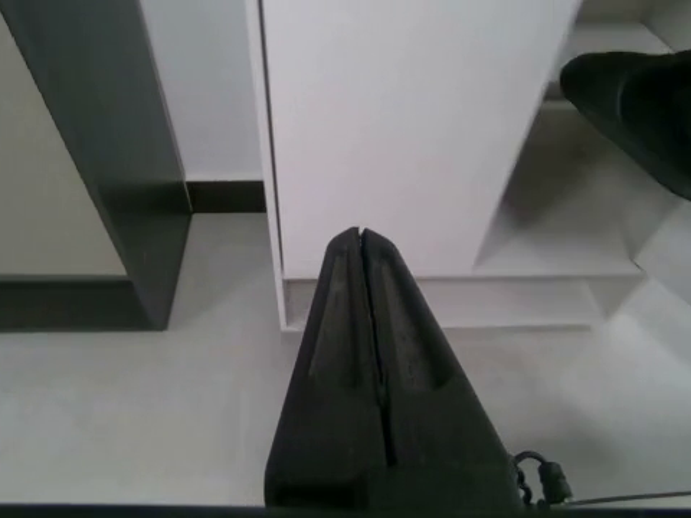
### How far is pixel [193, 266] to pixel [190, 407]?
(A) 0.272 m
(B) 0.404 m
A

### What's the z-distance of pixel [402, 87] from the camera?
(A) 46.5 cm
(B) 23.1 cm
A

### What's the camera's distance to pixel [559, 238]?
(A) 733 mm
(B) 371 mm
A

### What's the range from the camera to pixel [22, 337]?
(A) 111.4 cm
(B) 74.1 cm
B

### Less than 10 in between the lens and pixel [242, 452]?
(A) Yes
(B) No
B

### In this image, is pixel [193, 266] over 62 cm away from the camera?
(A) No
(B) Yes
B

